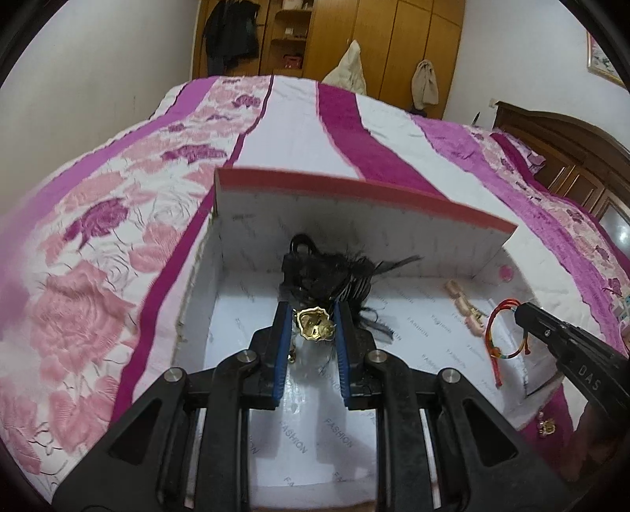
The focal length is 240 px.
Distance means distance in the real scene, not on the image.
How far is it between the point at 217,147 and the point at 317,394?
0.416m

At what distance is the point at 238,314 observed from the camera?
157 mm

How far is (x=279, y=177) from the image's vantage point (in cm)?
13.9

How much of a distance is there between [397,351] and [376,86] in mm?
2565

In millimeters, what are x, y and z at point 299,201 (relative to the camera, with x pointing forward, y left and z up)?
(151, 7, 32)

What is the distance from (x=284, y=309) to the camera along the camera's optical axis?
107 mm

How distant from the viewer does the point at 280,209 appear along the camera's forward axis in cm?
15.4

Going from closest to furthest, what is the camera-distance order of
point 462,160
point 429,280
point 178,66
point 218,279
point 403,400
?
1. point 403,400
2. point 218,279
3. point 429,280
4. point 462,160
5. point 178,66

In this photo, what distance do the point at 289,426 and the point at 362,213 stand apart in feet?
0.465

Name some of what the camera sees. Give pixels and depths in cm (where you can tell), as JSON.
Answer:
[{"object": "gold flower ornament", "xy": [314, 328], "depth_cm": 12.6}, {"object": "red multicoloured cord bracelet", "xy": [508, 335]}]

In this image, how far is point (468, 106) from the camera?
166.8 cm

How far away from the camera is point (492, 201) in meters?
0.462

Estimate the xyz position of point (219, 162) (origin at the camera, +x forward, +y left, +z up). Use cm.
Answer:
(32.8, 13.7, 13.2)

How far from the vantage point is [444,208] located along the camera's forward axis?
163 mm

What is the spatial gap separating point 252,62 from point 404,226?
298.1 cm

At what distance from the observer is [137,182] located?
25.6 centimetres

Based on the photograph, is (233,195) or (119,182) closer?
(233,195)

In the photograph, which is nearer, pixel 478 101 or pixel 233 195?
pixel 233 195
